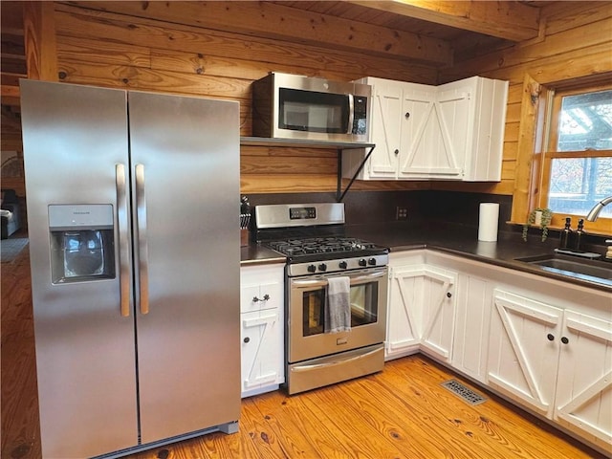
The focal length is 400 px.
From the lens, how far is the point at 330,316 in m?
2.46

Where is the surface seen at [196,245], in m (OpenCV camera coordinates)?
(-0.52, 0.07, 1.92)

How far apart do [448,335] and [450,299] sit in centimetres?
24

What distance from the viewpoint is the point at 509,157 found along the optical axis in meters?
3.00

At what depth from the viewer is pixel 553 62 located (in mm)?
2680

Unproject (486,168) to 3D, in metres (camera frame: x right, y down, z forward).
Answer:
(1.34, -0.45, 3.00)

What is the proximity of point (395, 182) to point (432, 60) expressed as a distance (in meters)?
1.03

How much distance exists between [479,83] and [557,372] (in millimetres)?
1943

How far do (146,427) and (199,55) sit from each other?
7.23 ft

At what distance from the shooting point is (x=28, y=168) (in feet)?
5.21

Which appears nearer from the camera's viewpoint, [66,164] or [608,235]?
[66,164]

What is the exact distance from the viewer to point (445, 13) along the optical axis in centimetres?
237

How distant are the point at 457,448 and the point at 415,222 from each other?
6.59 feet

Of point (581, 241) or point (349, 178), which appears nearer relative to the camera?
point (581, 241)

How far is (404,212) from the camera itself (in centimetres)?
357

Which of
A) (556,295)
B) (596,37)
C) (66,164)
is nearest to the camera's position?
(66,164)

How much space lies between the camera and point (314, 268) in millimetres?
2393

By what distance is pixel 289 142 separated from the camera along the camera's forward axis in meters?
2.60

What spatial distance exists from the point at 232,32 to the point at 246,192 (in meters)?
1.07

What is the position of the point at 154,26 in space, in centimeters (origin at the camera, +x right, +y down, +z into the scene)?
(-94, -127, 252)

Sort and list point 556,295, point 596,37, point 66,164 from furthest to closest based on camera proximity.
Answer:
point 596,37 → point 556,295 → point 66,164

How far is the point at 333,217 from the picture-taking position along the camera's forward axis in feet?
10.3
